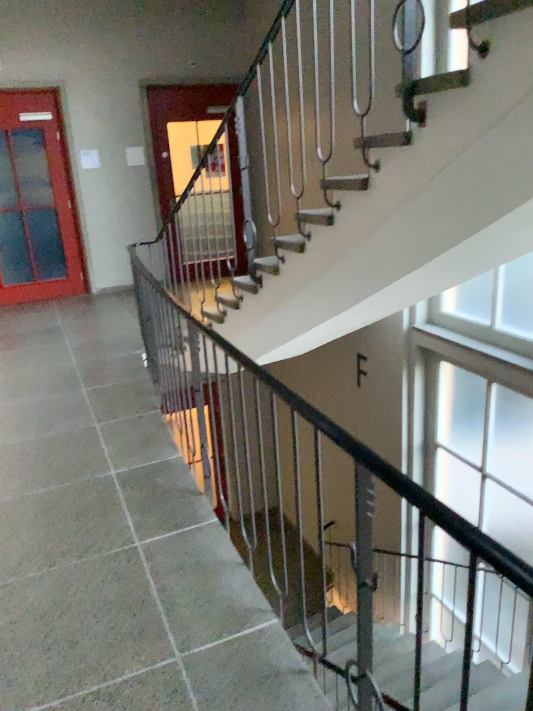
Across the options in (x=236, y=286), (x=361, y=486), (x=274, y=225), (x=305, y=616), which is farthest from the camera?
(x=236, y=286)

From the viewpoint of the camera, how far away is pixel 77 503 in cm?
288

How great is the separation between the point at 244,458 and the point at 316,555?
0.68m

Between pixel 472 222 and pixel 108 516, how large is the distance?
81.1 inches

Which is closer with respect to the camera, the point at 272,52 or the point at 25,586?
the point at 25,586

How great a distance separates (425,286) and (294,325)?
831 millimetres

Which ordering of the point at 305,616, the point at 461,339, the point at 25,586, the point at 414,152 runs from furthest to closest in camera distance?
the point at 461,339, the point at 25,586, the point at 414,152, the point at 305,616

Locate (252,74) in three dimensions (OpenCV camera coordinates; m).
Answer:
(-0.07, -1.40, 3.03)

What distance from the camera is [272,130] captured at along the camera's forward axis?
294 cm

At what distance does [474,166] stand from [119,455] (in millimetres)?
2385

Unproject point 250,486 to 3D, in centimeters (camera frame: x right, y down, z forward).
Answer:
(-5, 49, 208)

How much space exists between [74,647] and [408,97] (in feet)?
7.22

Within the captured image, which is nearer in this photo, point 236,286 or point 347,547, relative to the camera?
point 347,547

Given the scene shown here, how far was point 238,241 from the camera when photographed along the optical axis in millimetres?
3570

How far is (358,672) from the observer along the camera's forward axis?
60.3 inches

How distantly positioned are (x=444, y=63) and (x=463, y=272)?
1.41 metres

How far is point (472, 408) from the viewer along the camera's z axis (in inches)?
193

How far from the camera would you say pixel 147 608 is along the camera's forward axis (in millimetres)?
2170

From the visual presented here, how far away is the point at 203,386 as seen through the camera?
2.51 meters

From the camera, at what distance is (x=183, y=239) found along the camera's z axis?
426 centimetres

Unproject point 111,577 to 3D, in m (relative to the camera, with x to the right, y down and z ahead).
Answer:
(-0.61, 0.91, 2.34)

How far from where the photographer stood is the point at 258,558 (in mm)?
2189

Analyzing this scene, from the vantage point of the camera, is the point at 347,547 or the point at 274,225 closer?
the point at 347,547
